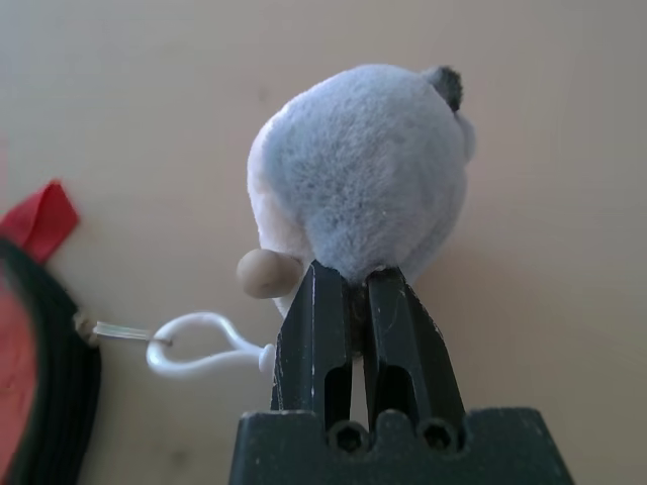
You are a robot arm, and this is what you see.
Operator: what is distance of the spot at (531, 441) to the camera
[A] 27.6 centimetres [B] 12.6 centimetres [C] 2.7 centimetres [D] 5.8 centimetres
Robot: D
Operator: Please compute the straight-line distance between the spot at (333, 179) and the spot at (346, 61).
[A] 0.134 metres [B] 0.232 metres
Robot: A
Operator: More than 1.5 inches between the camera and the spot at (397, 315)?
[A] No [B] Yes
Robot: B
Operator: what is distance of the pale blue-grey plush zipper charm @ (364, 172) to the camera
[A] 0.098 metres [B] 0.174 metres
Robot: A
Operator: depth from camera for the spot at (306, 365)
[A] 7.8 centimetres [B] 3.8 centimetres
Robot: A
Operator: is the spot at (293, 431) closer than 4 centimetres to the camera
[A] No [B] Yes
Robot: A
